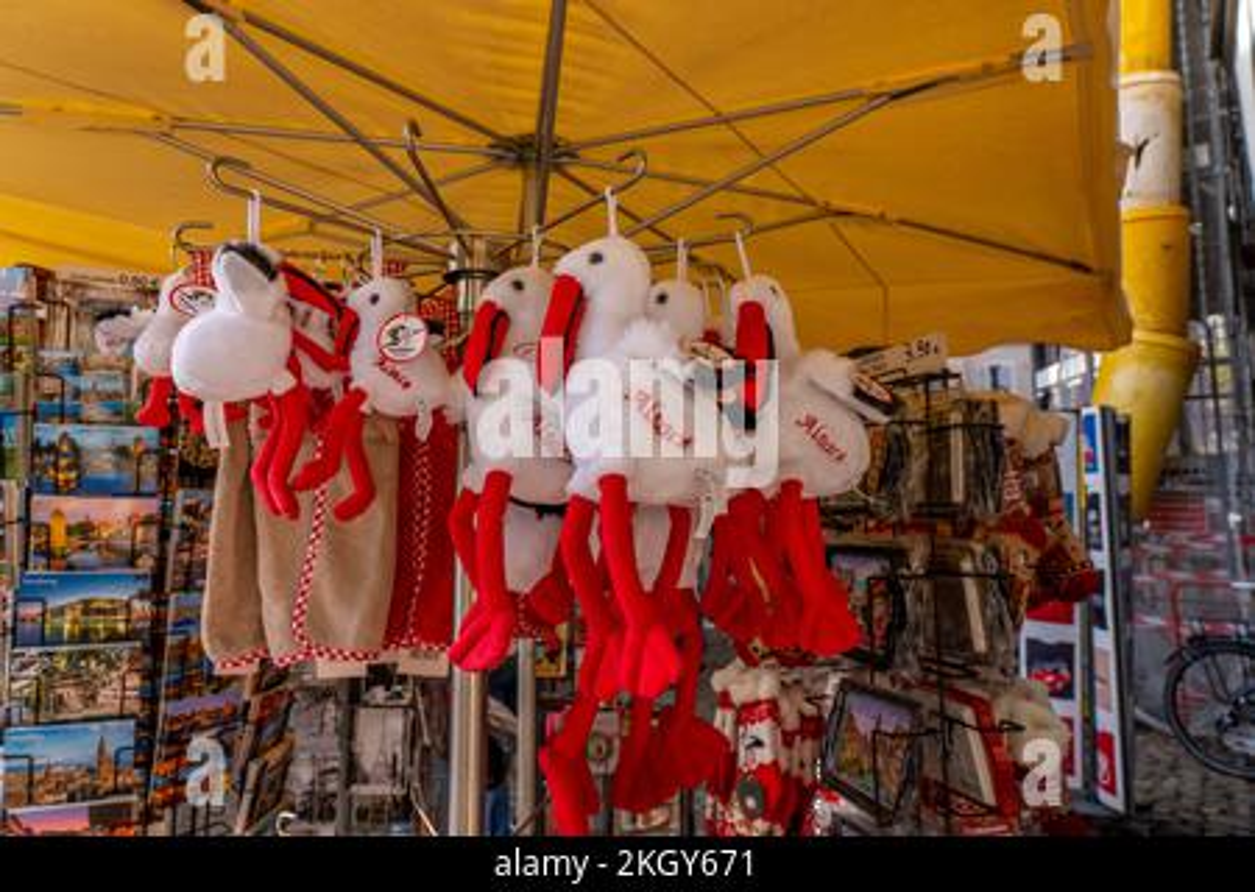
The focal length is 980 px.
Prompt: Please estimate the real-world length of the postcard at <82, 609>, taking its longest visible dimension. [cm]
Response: 14.0cm

